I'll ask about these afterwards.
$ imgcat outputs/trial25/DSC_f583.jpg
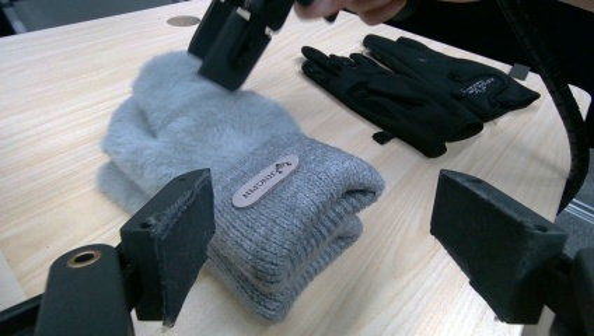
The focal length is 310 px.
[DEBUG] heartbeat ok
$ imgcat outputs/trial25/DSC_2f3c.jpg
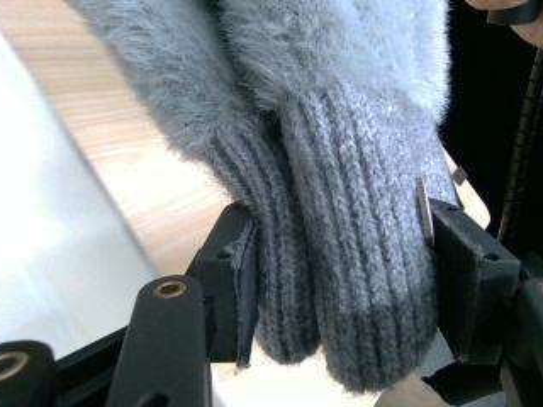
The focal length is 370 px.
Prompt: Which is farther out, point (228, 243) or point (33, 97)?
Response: Point (33, 97).

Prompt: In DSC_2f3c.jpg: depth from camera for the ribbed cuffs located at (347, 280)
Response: 7.8 centimeters.

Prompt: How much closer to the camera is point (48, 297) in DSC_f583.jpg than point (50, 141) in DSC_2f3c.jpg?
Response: 19.8 centimeters.

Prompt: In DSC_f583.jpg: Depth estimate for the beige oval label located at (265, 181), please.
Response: 14.3 centimeters.

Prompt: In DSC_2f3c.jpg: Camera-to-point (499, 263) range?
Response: 6.4 centimeters.

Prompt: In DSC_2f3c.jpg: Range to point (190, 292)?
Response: 6.6 centimeters.

